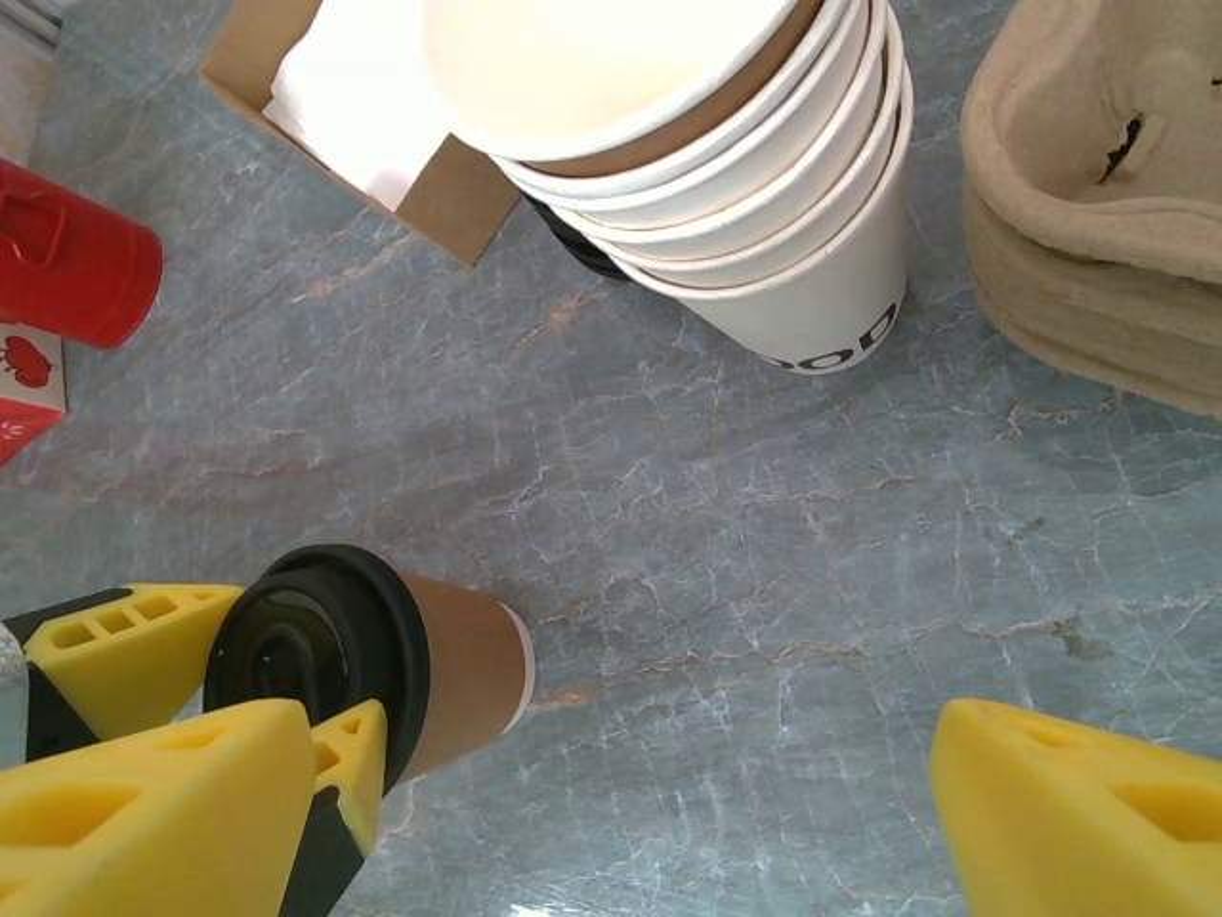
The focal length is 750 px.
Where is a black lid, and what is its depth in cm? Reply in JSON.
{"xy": [325, 635], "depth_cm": 22.4}
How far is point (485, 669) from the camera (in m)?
0.272
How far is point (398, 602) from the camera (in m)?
0.236
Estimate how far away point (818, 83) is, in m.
0.131
